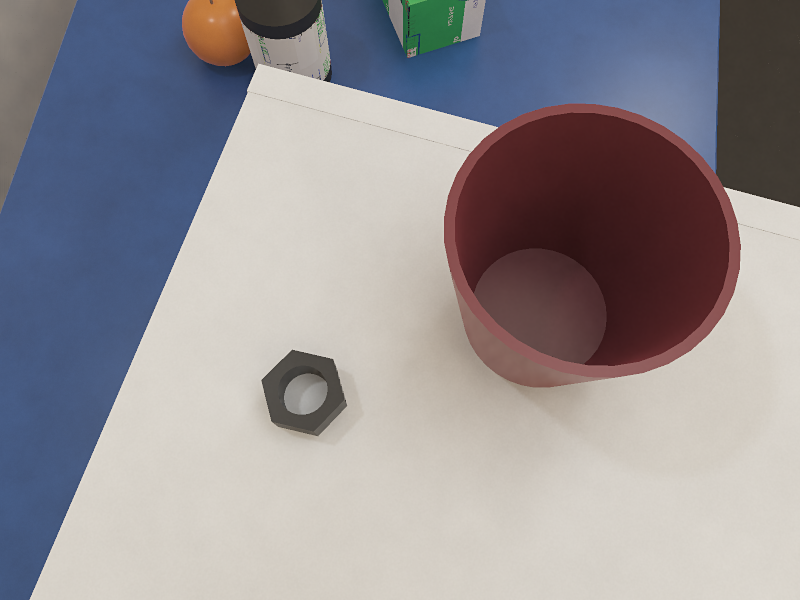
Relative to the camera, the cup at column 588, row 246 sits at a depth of 10.0 inches.
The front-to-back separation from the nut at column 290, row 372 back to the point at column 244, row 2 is 10.4 inches.
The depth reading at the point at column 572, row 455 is 9.7 inches.
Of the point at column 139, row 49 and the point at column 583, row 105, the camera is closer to the point at column 583, row 105.
